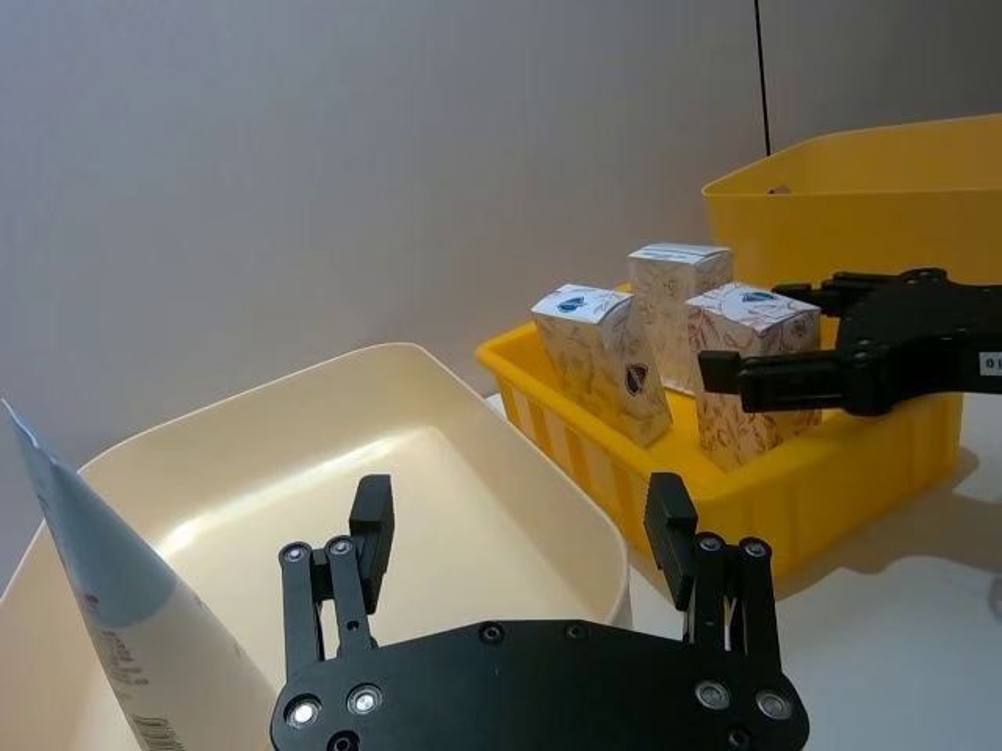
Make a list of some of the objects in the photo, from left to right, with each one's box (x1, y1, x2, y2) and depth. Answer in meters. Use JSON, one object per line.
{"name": "cream plastic bin", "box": [0, 344, 629, 751], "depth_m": 0.364}
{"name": "blue and white tube", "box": [8, 405, 277, 751], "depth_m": 0.204}
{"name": "yellow plastic basket", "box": [478, 324, 963, 574], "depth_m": 0.260}
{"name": "large yellow bin", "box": [703, 114, 1002, 285], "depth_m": 0.370}

